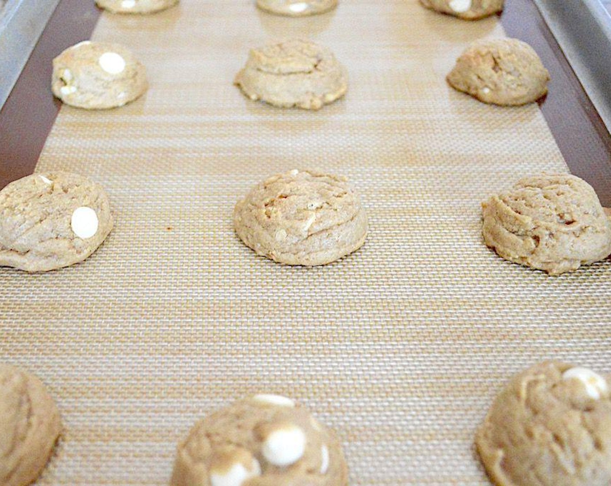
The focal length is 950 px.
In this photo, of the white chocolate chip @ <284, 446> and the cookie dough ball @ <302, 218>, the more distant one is the cookie dough ball.
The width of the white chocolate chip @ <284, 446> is 1.2 cm.
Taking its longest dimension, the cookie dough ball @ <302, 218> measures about 4.5 cm.
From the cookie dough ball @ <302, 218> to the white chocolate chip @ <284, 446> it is 9.6 cm.
